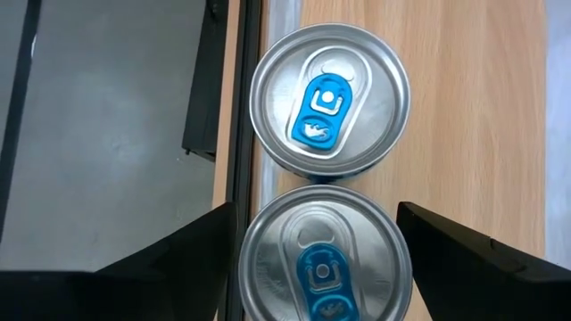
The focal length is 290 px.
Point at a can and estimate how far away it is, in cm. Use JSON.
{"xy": [326, 270], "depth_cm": 8.3}
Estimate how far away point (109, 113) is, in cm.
117.9
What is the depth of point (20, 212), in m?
1.167
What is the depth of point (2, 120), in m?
1.182
